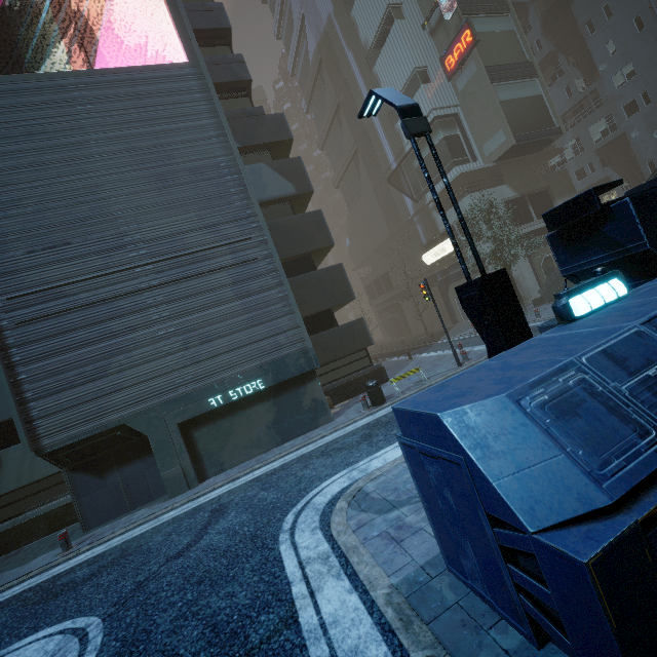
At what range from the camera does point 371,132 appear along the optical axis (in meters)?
35.5

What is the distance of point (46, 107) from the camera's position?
1134cm

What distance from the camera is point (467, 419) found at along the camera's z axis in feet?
9.05

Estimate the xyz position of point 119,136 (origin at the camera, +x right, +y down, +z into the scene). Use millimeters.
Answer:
(-7547, -6953, 11867)

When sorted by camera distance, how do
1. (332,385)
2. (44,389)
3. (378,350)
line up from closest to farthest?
(44,389), (332,385), (378,350)

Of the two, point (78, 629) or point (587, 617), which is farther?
point (78, 629)

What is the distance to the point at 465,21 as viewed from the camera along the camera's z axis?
82.5 ft

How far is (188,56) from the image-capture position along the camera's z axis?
1305 centimetres

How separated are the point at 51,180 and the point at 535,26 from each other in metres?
49.6

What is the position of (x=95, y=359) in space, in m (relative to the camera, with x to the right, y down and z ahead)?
(-7.52, 1.01, 10.62)

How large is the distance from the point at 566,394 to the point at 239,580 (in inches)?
207

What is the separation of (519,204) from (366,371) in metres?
23.0

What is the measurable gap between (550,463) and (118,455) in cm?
1275

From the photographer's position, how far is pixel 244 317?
1213 centimetres

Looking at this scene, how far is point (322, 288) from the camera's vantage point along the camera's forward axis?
53.7 feet

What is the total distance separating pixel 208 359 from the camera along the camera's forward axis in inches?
456

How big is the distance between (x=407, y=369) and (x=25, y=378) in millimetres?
15841

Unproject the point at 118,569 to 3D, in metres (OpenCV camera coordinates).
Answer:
(-4.52, 5.19, 7.08)

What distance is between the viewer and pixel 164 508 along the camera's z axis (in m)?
9.94

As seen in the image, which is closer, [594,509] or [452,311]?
[594,509]

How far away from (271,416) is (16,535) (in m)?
9.89

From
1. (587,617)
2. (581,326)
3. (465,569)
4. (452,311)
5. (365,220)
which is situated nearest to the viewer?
(587,617)

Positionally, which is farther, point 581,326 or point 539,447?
point 581,326
